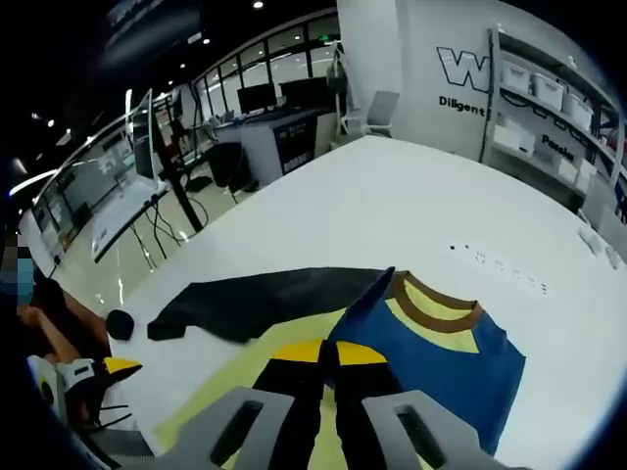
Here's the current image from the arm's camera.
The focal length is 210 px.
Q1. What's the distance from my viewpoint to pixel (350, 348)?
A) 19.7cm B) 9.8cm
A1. B)

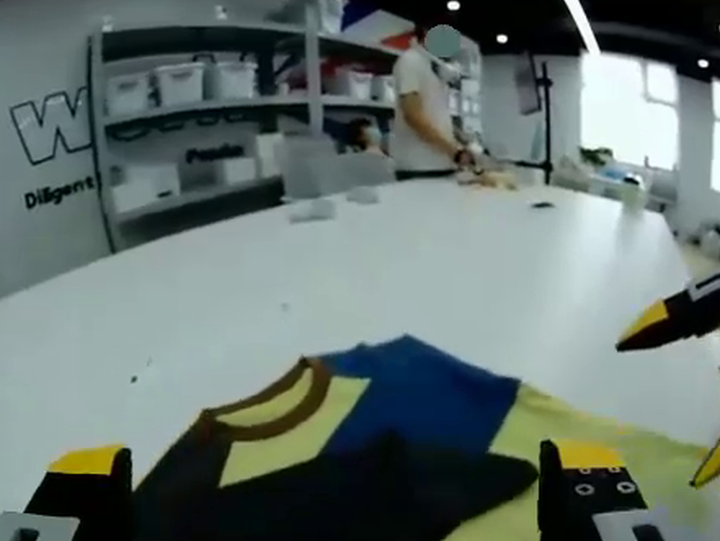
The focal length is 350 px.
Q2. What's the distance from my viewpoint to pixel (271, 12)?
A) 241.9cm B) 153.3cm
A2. A)

